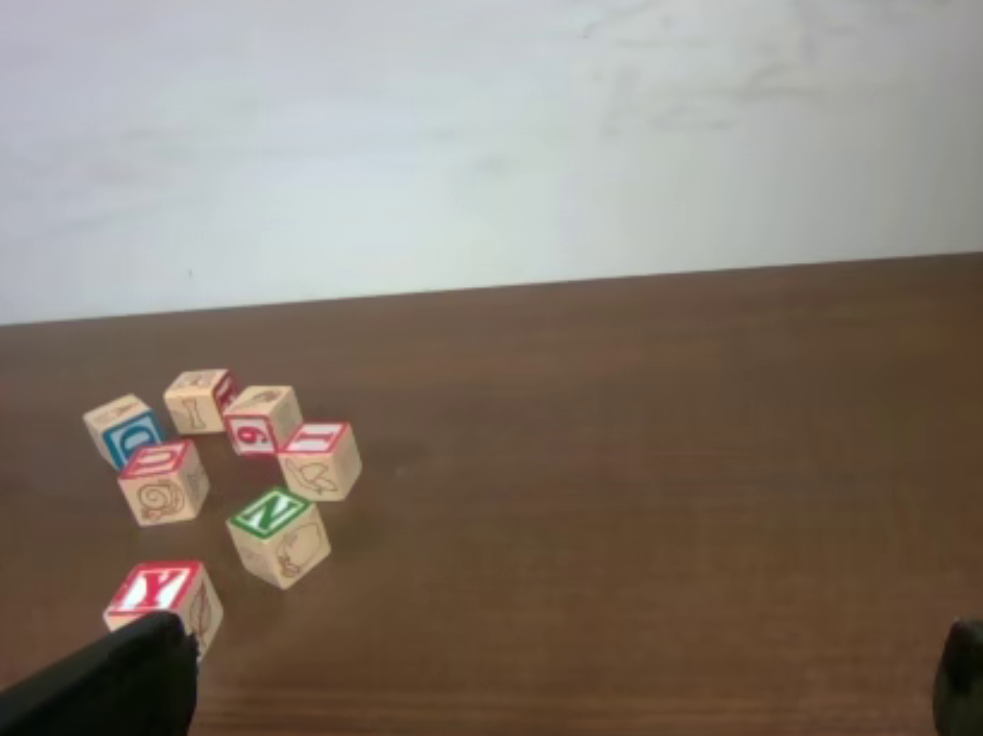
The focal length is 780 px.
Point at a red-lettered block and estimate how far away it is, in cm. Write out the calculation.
Position in the image: (171, 588)
Opposite edges: (122, 585), (221, 615)
Size in the image = √((221 − 122)² + (615 − 585)²) = 103 px
Actual size ≈ 4.2 cm
Distance = focal length × actual size / size in the image = 780 × 4.2 / 103 = 31.8 cm
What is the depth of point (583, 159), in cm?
58.8
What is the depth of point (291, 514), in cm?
35.2
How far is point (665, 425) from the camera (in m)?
0.443
